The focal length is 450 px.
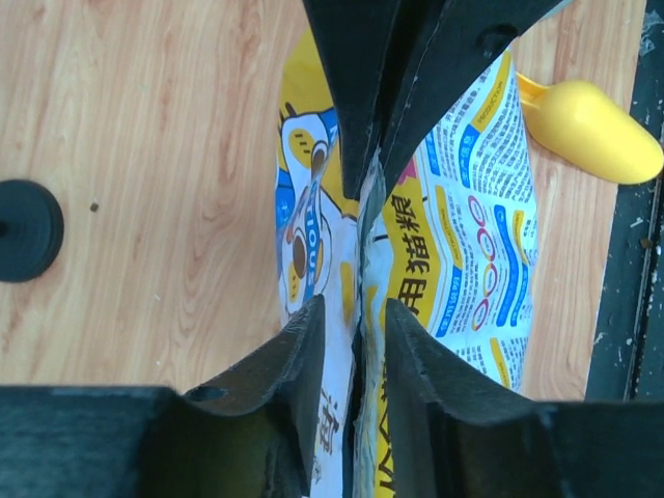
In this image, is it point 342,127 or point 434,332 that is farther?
point 434,332

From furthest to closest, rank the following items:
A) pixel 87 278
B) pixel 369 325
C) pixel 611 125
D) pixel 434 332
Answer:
pixel 87 278 > pixel 611 125 > pixel 434 332 > pixel 369 325

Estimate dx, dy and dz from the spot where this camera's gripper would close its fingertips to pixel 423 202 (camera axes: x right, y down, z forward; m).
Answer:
(0.033, -0.039, 0.048)

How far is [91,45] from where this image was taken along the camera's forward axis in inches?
19.56

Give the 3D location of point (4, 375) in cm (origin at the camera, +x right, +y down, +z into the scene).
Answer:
(-34.6, 13.4, 49.0)

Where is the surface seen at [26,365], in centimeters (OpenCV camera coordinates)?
(-32.1, 12.3, 48.6)

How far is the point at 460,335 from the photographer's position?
0.215m

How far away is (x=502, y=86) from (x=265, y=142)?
0.269 m

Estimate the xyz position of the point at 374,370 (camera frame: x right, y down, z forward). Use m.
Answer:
(0.015, 0.042, 0.153)

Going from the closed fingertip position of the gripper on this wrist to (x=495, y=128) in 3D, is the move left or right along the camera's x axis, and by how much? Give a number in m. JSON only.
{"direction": "right", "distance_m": 0.080}

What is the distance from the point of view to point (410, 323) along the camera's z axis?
0.125 meters

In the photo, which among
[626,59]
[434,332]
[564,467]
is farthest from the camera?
[626,59]

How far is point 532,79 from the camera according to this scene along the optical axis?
395 mm

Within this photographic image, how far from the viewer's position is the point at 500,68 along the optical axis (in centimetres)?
22.1

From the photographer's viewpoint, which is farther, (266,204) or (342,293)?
(266,204)

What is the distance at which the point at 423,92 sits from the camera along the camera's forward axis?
0.106 metres

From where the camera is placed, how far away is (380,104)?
4.44 inches

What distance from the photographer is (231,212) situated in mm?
449

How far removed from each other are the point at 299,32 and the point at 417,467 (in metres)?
0.452

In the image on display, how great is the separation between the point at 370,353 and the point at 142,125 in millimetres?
420

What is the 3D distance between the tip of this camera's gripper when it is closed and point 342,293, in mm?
8

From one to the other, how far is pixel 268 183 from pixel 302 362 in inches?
14.31

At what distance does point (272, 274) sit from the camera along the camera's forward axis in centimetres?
43.7

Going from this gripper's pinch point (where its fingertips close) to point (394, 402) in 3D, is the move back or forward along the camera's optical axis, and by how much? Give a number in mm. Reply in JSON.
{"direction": "back", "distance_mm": 42}

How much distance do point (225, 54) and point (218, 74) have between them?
2.1 cm

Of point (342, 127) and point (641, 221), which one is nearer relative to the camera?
point (342, 127)

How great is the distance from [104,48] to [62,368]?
34.1cm
